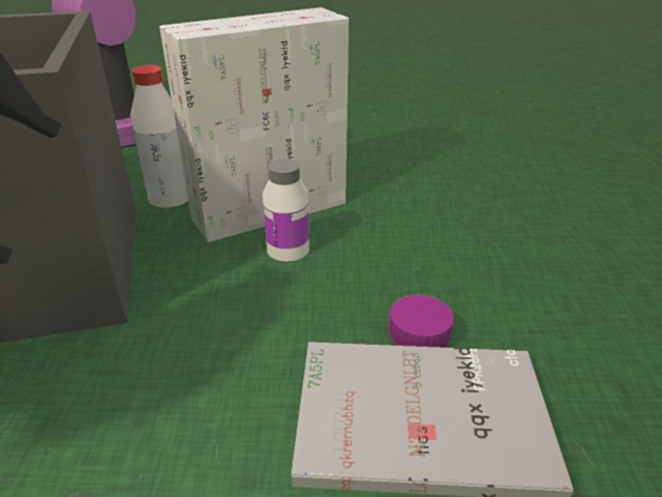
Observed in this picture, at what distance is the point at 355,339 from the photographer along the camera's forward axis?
1.542 ft

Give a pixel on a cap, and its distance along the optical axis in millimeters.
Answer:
(420, 322), 457 millimeters

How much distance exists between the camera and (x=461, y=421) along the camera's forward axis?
384 mm

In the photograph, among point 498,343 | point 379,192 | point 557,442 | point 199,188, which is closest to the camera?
point 557,442

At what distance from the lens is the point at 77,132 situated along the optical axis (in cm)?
39.5

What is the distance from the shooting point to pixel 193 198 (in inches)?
23.22

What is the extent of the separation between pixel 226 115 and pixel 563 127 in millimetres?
573

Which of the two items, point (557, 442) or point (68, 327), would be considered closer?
point (557, 442)

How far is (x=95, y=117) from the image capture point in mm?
474

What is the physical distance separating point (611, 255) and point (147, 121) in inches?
20.13

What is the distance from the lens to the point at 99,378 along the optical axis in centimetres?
43.3

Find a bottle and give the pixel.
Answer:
(157, 139)

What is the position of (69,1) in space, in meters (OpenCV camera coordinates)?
(-0.330, -0.312, 0.698)

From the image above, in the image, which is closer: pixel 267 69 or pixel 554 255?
pixel 267 69

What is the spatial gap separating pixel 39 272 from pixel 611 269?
52.6 centimetres

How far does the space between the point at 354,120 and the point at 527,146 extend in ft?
0.877

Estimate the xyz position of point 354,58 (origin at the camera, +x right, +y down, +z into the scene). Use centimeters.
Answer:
(5.0, -40.7, 118.2)

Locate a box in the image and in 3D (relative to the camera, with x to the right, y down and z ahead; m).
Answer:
[258, 111], at (-0.072, -0.135, 0.545)

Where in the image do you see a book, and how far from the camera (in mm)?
[425, 422], 384 mm

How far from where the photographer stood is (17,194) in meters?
0.400

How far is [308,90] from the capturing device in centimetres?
56.2
